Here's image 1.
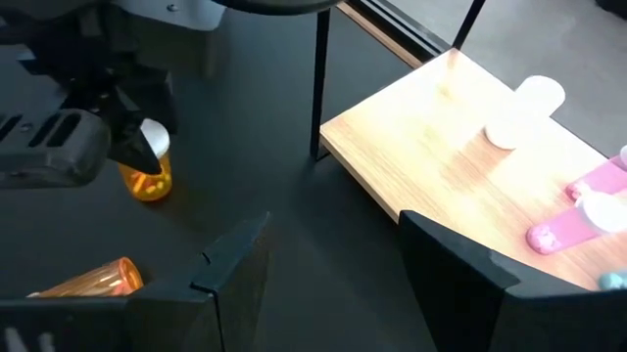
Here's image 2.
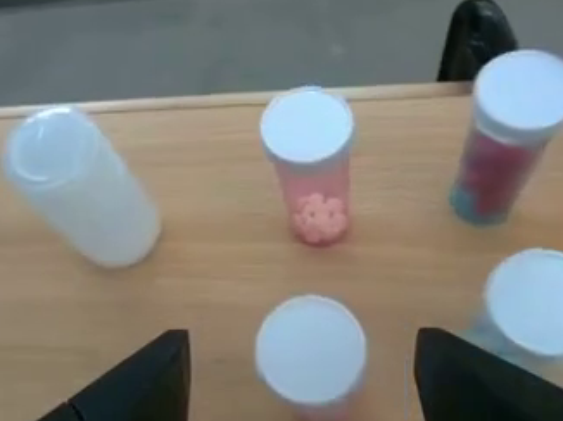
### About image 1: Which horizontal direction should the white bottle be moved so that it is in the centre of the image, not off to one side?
left

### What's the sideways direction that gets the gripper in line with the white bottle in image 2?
left

